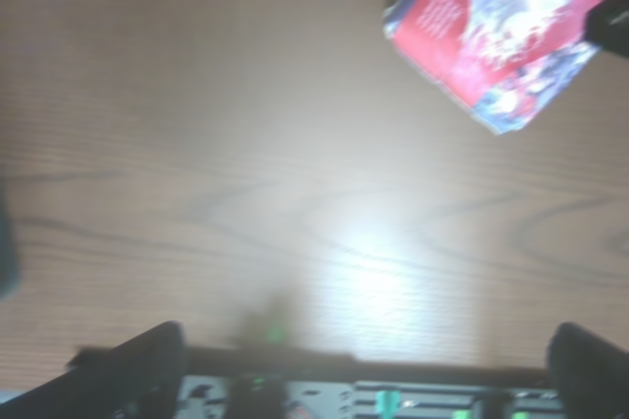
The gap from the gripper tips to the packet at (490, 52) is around 8.8 inches.
